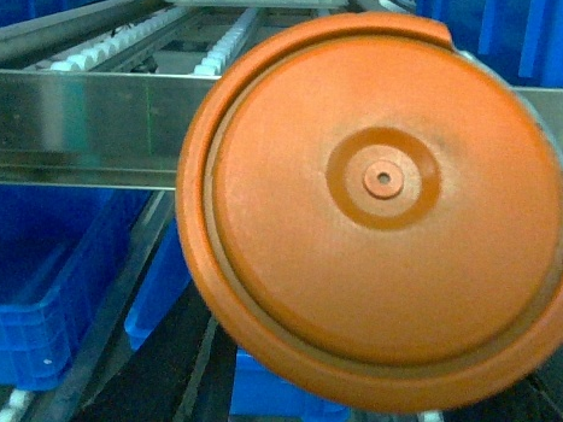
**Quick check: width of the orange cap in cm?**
5.0 centimeters

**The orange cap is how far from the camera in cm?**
6.5 centimeters

